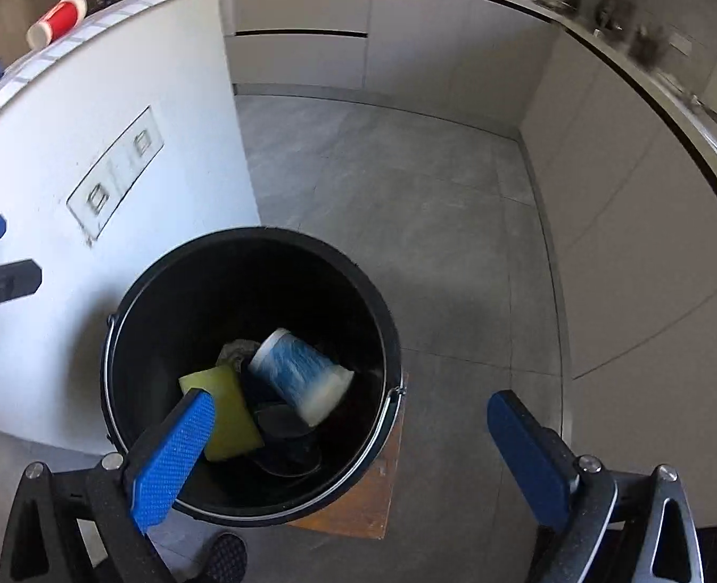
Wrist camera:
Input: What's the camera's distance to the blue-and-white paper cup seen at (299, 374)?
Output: ~0.290 metres.
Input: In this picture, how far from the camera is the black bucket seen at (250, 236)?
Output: ~0.267 metres.
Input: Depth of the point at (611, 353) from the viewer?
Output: ~0.633 metres.
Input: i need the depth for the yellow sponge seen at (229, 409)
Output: ~0.302 metres.
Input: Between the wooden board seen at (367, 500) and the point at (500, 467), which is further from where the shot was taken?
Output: The point at (500, 467).
